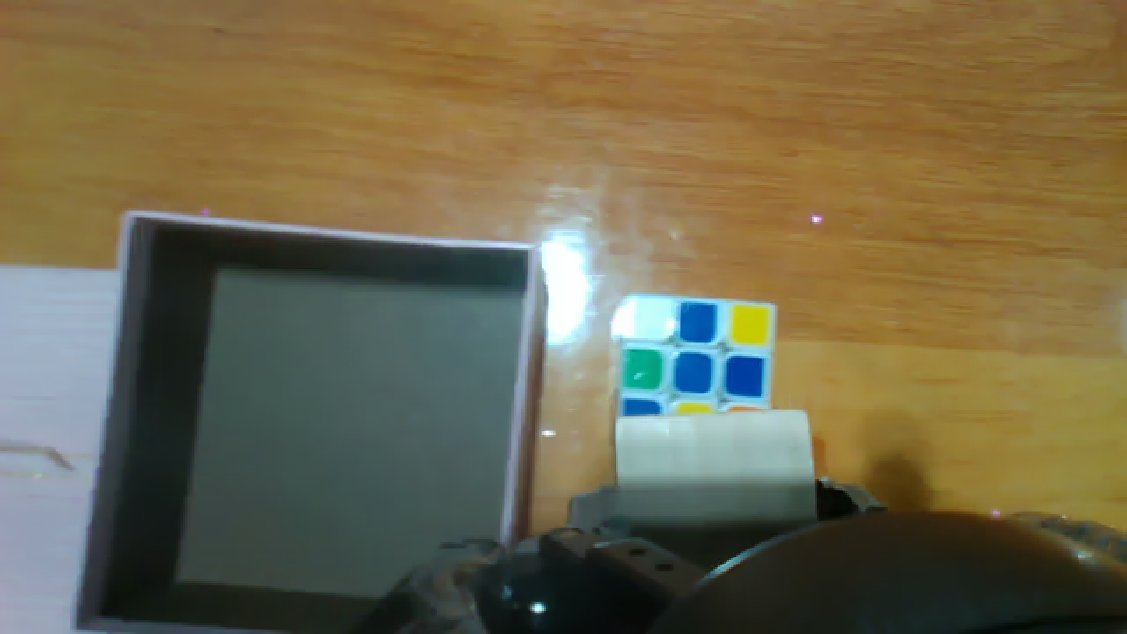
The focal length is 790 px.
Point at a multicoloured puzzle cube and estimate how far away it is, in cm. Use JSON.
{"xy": [666, 354], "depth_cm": 28.9}
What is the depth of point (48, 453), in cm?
32.0
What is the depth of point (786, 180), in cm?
34.7
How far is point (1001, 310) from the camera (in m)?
0.340
